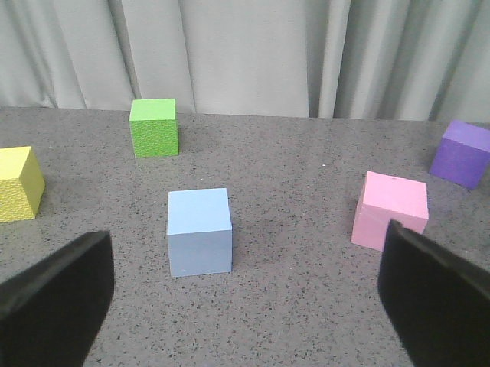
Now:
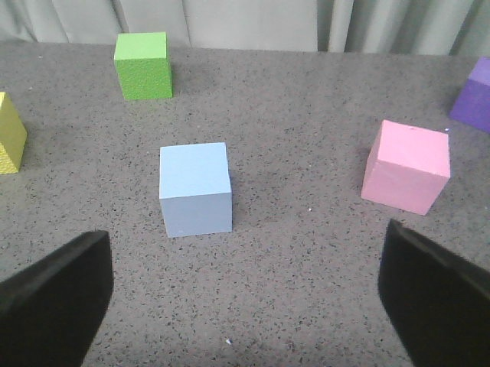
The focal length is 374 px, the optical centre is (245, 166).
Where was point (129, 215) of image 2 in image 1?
[135, 257]
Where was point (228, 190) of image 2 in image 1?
[229, 228]
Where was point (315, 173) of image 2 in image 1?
[309, 220]
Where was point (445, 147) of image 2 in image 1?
[423, 194]
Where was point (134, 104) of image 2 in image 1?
[143, 160]
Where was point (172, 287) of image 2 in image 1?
[174, 322]
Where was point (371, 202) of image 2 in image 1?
[361, 246]
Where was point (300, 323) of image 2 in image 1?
[296, 355]
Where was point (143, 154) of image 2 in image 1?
[150, 203]
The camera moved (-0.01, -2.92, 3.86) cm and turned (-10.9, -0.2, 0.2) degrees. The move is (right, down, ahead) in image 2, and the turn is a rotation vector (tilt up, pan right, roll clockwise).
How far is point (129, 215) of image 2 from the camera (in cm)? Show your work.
In image 1: (135, 257)
Lens distortion: small
Corrected for the turn = (135, 257) rotated by (10.9, 0.2, -0.2) degrees = (140, 184)
Disparity in y = 184 - 215 = -31 px
Pixels from centre = 184 - 166 = 18 px
Depth = (focal length × move down - pixels from centre × move ahead) / disparity = (374 × (-2.92) - 18 × 3.86) / (-31) = (-1092.08 - 69.48) / (-31) = -1161.56 / (-31) = 37.5 cm
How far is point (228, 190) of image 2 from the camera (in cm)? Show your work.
In image 1: (229, 228)
Lens distortion: small
Corrected for the turn = (229, 228) rotated by (10.9, 0.2, -0.2) degrees = (231, 156)
Disparity in y = 156 - 190 = -34 px
Pixels from centre = 156 - 166 = -10 px
Depth = (focal length × move down - pixels from centre × move ahead) / disparity = (374 × (-2.92) - (-10) × 3.86) / (-34) = (-1092.08 - (-38.6)) / (-34) = -1053.48 / (-34) = 31.0 cm
